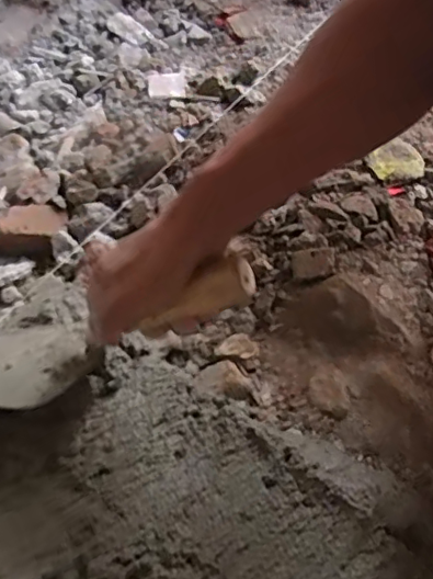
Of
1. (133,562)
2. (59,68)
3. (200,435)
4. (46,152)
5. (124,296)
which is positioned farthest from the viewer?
(59,68)

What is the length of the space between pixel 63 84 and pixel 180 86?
16.2 cm

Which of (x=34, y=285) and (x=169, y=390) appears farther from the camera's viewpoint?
(x=34, y=285)

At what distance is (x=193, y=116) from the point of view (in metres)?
0.77

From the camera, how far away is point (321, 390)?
21.44 inches

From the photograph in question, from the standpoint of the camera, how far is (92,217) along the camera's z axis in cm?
67.7

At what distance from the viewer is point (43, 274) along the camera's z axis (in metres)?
0.66

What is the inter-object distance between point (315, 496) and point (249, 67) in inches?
23.53

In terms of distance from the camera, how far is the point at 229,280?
412 mm

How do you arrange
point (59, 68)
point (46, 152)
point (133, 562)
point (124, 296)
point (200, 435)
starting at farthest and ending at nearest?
point (59, 68), point (46, 152), point (200, 435), point (133, 562), point (124, 296)

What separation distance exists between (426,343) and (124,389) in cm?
27.3

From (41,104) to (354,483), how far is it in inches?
24.05

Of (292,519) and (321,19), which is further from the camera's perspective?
(321,19)

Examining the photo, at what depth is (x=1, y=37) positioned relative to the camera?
84.8cm

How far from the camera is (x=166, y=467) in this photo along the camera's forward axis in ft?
1.62

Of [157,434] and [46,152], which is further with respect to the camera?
[46,152]

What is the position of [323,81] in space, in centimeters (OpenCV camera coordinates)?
(6.3, -12.2, 34.2)

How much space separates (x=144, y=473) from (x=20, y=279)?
263mm

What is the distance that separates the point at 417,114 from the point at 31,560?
39.8 cm

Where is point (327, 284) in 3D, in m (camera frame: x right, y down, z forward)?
(0.109, -0.006, 0.600)

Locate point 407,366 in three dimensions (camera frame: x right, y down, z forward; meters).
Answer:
(0.171, 0.068, 0.553)

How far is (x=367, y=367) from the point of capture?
557 mm

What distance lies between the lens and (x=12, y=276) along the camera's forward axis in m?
0.65
